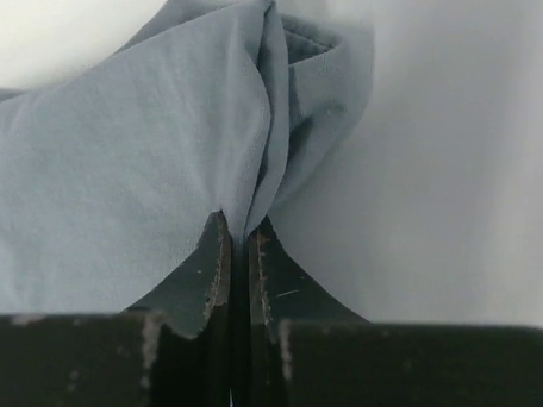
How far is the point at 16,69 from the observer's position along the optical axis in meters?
0.233

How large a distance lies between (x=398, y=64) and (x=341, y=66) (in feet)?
0.064

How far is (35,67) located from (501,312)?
9.19 inches

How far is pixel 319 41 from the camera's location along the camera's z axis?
0.550ft

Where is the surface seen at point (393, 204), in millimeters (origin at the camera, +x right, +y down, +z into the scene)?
(44, 0, 167)

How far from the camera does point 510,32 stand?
0.150 m

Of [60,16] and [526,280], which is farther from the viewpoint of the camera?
[60,16]

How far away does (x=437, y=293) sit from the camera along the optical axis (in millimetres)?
163

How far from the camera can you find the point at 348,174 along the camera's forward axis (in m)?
0.172

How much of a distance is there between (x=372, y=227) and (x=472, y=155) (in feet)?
0.136

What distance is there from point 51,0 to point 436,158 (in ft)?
0.638

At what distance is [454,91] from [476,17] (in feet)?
0.080

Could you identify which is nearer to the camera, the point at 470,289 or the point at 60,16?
the point at 470,289

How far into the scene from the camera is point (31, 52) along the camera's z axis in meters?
0.228

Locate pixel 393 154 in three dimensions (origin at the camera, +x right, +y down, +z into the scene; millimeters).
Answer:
(43, -17, 166)

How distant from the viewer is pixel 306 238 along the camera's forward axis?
0.179 m

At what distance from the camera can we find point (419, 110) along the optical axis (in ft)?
0.531

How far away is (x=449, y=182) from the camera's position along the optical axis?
6.29 inches

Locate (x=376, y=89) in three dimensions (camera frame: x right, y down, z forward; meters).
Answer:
(0.038, -0.040, 0.167)

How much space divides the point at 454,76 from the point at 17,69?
21.0 centimetres
